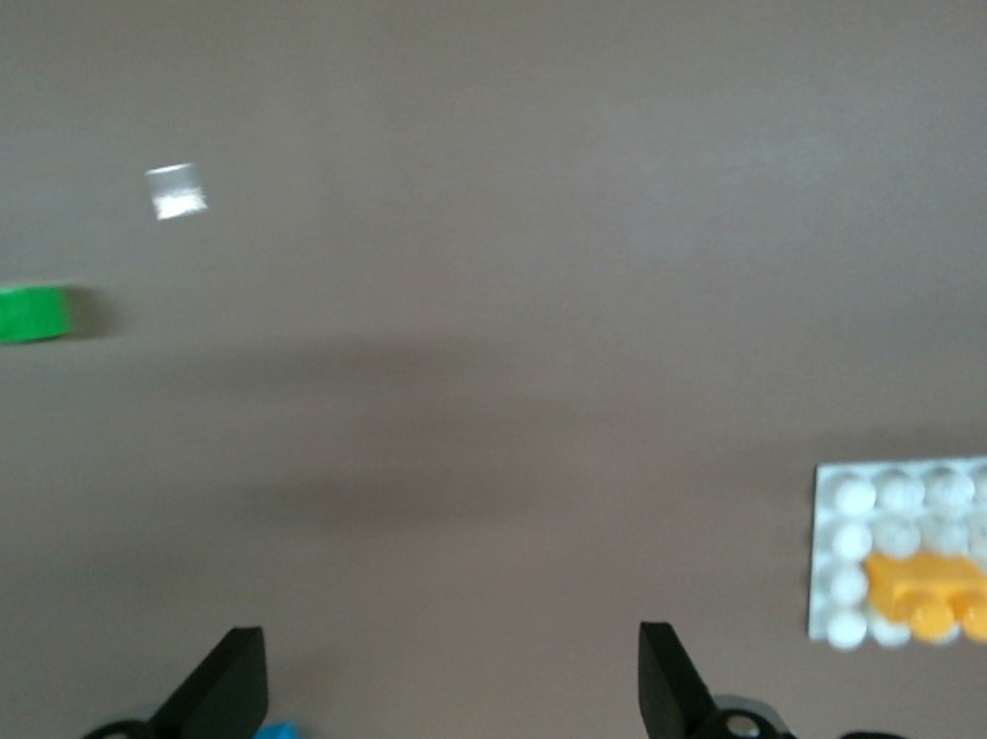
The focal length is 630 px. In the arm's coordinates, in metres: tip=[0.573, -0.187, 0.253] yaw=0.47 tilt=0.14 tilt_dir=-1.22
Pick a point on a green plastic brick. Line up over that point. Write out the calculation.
Green plastic brick: pixel (7, 313)
Spot straight below the gripper: (485, 405)
Offset right in the image ≈ -0.272 m
Offset up in the image ≈ 0.072 m
Image right, in the arm's axes = (cos(yaw), sin(yaw)) = (cos(0.47), sin(0.47)) = (0.892, 0.453)
Image up, in the arm's axes = (-sin(yaw), cos(yaw)) = (-0.453, 0.892)
Move = offset right × image right + offset up × image up = -0.272 × (0.892, 0.453) + 0.072 × (-0.453, 0.892) = (-0.275, -0.059) m
Target = tip + move = (0.573, -0.187) + (-0.275, -0.059) = (0.298, -0.246) m
Length of the move = √((-0.275)² + (-0.059)²) = 0.281 m
Lined up before the move (within 0.02 m)? 0.281 ≥ 0.02, so no
